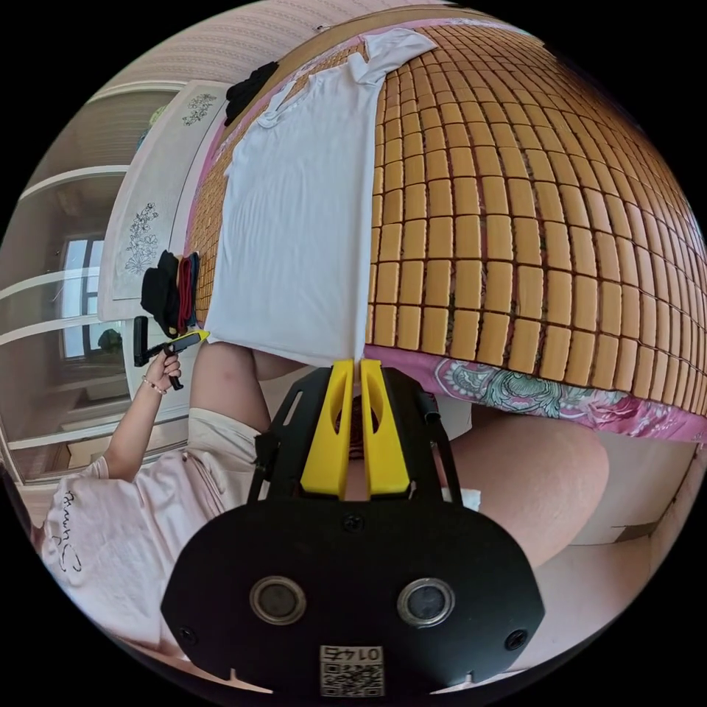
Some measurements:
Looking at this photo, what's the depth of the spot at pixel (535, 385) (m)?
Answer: approximately 0.134 metres
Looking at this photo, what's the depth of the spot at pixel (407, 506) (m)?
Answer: approximately 0.046 metres
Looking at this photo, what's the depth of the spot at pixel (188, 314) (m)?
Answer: approximately 0.619 metres
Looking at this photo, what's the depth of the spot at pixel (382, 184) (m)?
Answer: approximately 0.178 metres
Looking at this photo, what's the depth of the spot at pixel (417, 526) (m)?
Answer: approximately 0.041 metres
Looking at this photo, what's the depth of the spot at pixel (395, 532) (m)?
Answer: approximately 0.041 metres
